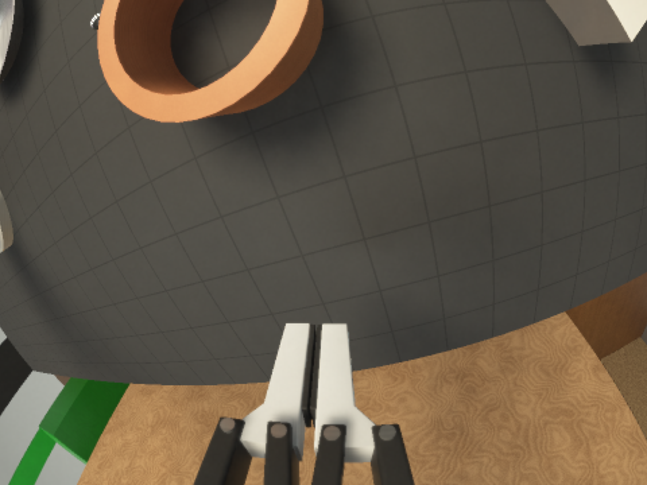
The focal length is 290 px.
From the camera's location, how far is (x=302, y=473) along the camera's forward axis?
361 millimetres

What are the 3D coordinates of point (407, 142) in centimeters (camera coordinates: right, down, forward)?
(4.3, -5.2, 14.1)

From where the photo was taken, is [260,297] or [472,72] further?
[260,297]

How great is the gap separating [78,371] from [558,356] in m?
0.788

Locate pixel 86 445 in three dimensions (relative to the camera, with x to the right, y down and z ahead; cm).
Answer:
(-87.6, 73.1, 63.1)

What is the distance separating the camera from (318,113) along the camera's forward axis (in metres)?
0.139

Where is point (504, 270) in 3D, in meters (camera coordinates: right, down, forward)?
(0.121, 0.019, 0.169)

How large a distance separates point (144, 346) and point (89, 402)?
990 mm

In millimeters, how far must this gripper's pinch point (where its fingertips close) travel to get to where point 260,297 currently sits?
91

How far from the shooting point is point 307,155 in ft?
0.489

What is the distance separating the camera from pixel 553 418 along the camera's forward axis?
0.279m

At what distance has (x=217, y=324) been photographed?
21.3 centimetres

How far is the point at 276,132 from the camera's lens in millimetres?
145

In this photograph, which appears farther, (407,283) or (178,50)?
(407,283)

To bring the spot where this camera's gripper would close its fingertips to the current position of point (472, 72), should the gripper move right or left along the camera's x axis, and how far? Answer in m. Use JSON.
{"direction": "right", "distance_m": 0.078}

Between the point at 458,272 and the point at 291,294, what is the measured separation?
0.363 ft

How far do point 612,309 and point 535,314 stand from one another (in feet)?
6.966

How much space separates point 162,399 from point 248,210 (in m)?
0.703

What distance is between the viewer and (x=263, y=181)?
15.8 centimetres

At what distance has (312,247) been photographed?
0.174 meters

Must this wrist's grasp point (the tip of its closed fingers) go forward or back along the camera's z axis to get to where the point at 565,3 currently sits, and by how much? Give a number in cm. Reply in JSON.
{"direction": "back", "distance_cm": 3.7}

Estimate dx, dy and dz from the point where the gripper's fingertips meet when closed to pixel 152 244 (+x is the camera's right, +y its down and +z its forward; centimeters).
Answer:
(-11.9, -3.6, 7.1)

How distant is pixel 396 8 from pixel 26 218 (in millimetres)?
364

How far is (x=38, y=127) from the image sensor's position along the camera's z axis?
14.7 centimetres

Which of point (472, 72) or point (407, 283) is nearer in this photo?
point (472, 72)
